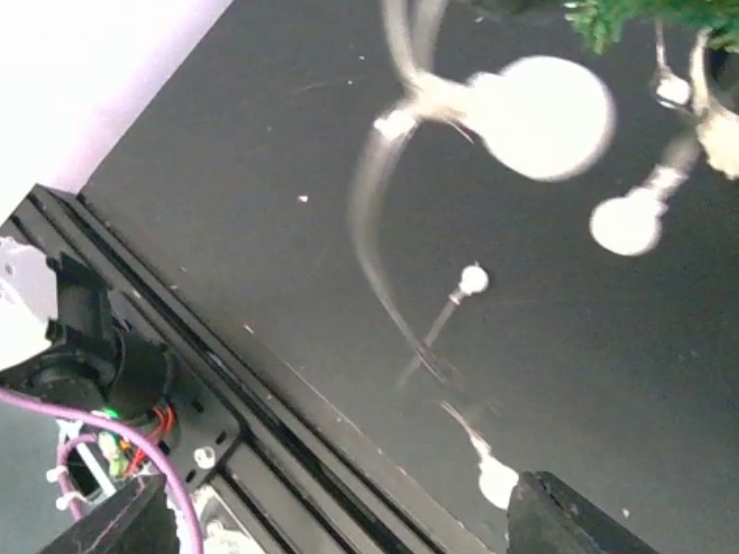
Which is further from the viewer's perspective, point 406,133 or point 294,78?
point 294,78

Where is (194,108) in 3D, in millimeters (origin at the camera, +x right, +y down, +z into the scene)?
(-173, -166, 596)

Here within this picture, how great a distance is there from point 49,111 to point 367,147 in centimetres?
36.0

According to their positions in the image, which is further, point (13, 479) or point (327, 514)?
point (13, 479)

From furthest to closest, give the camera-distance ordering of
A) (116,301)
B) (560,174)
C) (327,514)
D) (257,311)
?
(116,301) → (257,311) → (560,174) → (327,514)

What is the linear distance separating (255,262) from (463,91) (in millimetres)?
211

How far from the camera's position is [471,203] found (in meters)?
0.439

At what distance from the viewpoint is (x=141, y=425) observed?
17.85 inches

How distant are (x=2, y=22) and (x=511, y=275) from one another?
1.673ft

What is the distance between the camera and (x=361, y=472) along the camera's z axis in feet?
1.302

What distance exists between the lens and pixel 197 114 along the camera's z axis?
59.1 centimetres

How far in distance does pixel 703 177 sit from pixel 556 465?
0.197 meters

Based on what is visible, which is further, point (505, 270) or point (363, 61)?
point (363, 61)

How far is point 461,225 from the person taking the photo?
0.435 m

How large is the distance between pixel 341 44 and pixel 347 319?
0.862ft

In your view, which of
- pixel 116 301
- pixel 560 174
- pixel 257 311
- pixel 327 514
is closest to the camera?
pixel 327 514

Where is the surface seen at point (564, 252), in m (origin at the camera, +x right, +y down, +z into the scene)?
(0.124, -0.016, 0.400)

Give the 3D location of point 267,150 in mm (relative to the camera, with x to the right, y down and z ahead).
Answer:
(-90, -111, 536)

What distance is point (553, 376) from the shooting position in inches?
14.67

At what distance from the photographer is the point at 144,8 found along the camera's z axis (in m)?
0.636

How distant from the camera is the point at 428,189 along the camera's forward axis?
45.7 cm

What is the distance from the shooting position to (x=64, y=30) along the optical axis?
1.929ft

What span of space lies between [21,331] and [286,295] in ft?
0.639
